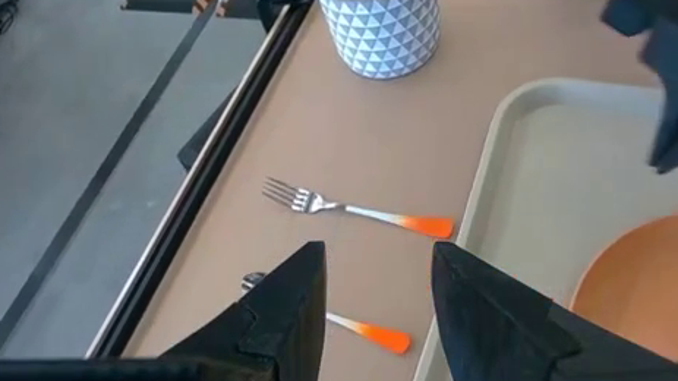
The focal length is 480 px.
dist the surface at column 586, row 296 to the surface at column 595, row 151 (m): 0.180
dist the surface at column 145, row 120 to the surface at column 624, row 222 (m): 1.953
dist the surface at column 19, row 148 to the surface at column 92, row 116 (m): 0.384
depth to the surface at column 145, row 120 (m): 2.026
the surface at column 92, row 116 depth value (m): 2.128
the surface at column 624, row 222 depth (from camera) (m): 0.450
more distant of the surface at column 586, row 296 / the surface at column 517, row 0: surface at column 517, row 0
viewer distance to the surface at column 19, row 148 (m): 2.156
